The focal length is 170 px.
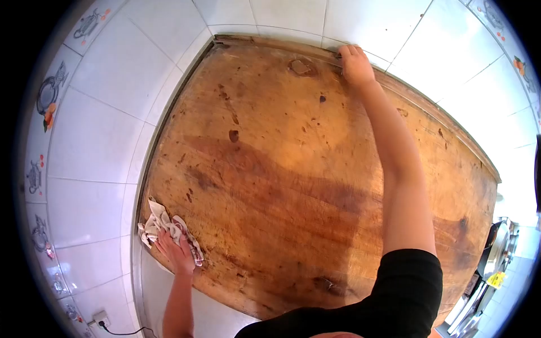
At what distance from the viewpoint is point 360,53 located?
31.4cm

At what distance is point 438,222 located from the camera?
1.183 ft

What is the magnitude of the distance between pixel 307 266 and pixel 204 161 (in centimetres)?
37.3

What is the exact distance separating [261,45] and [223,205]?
19.21 inches

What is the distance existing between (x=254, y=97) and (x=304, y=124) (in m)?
0.15

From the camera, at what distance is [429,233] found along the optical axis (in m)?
0.17

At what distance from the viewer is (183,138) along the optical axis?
42.4 centimetres

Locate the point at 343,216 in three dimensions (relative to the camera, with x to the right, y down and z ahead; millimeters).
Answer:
(138, 103, 383)

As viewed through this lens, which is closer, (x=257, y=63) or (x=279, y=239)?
(x=279, y=239)

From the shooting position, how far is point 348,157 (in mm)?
395

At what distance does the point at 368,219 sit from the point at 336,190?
0.374 feet

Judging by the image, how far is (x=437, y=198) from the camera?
368 mm

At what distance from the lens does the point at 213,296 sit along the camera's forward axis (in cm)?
38.4

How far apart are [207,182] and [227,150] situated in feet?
0.33

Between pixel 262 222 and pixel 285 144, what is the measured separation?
0.19 metres

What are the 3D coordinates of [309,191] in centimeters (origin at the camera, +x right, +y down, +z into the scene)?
(5.7, 4.3, 39.3)

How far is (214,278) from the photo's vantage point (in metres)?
0.39

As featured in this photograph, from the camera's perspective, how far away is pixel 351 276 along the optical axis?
1.219 ft

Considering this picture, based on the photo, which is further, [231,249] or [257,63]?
[257,63]

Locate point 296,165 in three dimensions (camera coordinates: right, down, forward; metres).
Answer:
(0.028, -0.017, 0.400)
